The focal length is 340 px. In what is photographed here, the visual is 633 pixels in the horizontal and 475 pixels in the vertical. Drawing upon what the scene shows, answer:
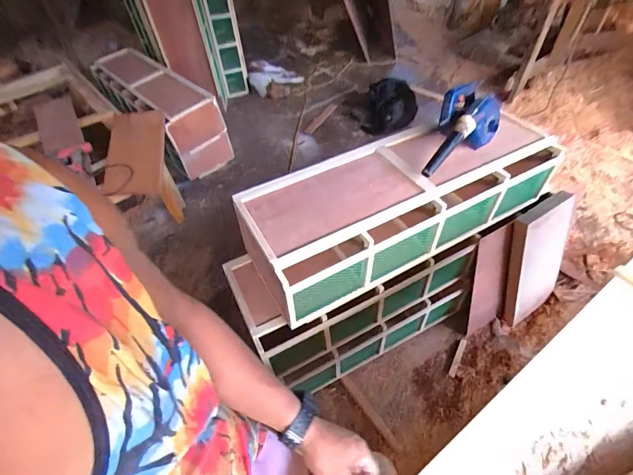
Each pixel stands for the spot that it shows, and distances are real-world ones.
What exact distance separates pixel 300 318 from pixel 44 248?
0.854 metres

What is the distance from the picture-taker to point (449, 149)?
106.3cm

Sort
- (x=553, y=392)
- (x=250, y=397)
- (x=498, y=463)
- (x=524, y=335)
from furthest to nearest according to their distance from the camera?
(x=524, y=335) > (x=553, y=392) > (x=498, y=463) > (x=250, y=397)

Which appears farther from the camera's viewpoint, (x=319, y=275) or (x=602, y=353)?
(x=319, y=275)

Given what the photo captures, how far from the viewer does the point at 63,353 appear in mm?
196

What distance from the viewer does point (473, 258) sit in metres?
1.406

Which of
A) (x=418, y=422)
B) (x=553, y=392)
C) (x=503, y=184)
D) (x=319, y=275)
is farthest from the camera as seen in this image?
(x=418, y=422)

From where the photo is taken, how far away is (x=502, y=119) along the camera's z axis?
1297mm

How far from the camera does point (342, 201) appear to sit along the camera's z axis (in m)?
1.022

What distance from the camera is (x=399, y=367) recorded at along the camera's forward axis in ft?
5.033

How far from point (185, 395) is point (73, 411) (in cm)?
16.8

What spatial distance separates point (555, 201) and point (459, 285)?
493 millimetres

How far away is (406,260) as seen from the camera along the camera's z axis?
1.142 meters

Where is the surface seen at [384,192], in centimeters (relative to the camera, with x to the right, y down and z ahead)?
(20.3, -13.5, 102.6)

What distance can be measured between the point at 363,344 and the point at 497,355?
646 millimetres

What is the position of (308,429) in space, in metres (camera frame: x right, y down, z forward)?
(-0.011, 0.265, 0.475)

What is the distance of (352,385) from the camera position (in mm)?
1484

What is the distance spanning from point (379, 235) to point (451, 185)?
315 mm

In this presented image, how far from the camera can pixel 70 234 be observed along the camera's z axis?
0.212m

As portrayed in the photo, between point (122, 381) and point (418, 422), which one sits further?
point (418, 422)

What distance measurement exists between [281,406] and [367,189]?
0.707 m

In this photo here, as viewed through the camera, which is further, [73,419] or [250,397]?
[250,397]

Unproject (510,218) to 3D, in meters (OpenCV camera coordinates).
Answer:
(0.763, -0.075, 1.352)
